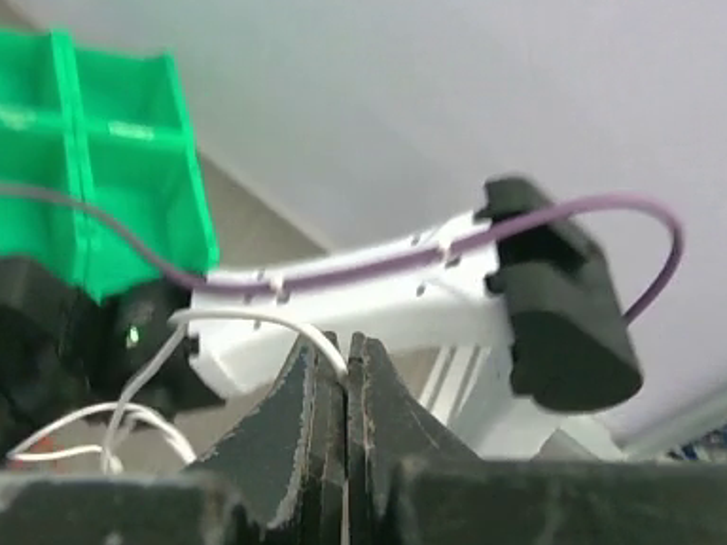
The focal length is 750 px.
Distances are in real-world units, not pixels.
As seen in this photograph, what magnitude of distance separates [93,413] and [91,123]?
36.4 cm

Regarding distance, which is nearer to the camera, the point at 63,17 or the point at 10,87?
the point at 10,87

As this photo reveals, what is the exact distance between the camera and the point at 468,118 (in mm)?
781

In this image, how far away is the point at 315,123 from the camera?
854 millimetres

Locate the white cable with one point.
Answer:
[254, 315]

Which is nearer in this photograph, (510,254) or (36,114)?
(510,254)

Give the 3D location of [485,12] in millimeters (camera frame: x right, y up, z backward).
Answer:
(118, 252, -711)

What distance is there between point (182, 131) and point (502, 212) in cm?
46.2

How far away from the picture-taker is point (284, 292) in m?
0.41

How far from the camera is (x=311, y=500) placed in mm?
68

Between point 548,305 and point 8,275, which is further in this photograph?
point 8,275

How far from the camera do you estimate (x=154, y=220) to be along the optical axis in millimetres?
785

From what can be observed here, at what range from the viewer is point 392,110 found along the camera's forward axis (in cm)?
80.9

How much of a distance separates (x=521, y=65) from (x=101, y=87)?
47.0cm

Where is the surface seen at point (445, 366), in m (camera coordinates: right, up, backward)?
(0.098, -0.112, -0.895)

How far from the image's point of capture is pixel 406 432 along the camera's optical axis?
9.1cm

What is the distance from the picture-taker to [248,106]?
0.87m

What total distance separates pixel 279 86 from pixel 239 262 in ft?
0.68
